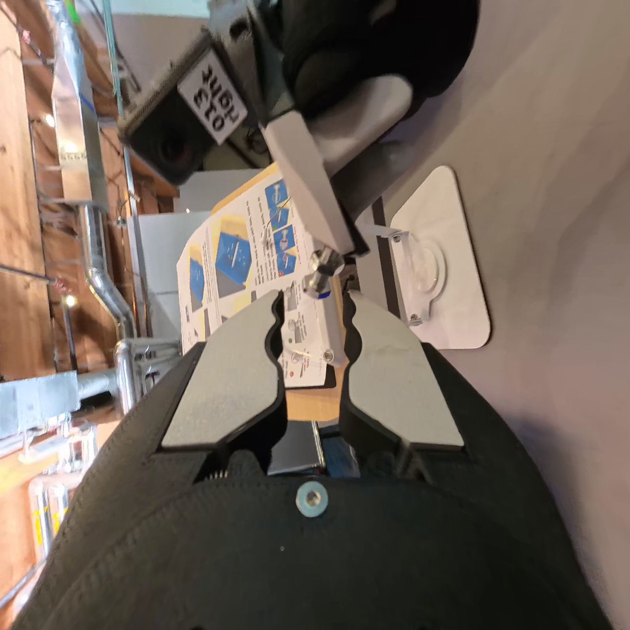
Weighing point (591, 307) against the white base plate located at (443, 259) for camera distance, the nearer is point (591, 307).
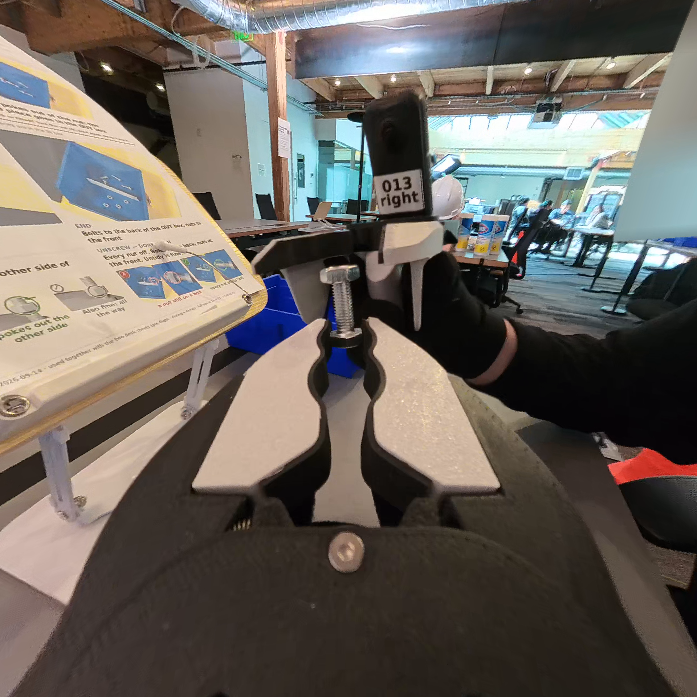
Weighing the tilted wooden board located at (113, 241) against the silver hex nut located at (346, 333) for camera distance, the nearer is the silver hex nut.
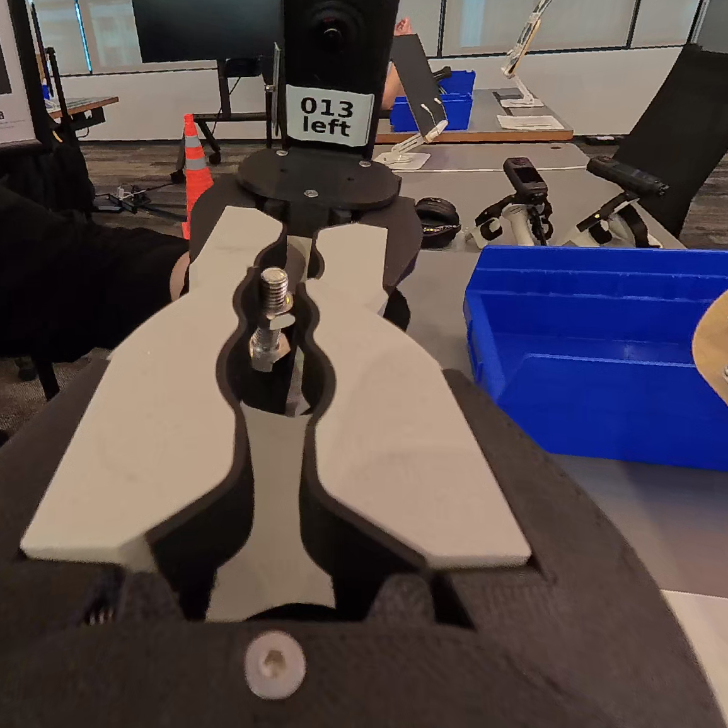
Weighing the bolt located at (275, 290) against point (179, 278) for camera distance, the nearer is the bolt located at (275, 290).
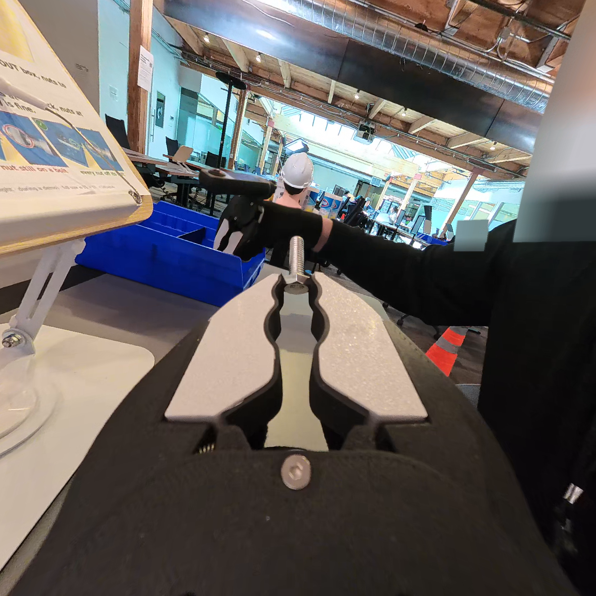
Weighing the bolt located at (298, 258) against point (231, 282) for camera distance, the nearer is the bolt located at (298, 258).
